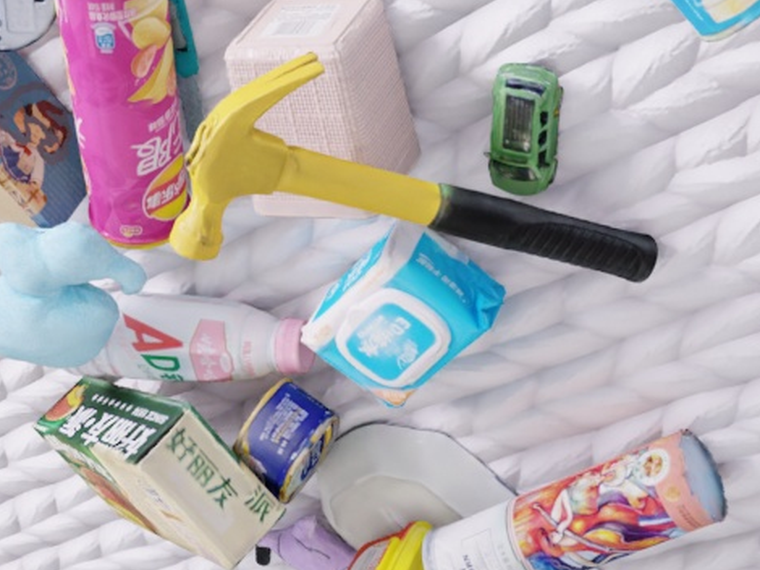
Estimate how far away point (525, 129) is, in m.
0.89
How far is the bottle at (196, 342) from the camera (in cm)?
109.8
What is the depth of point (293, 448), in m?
1.08
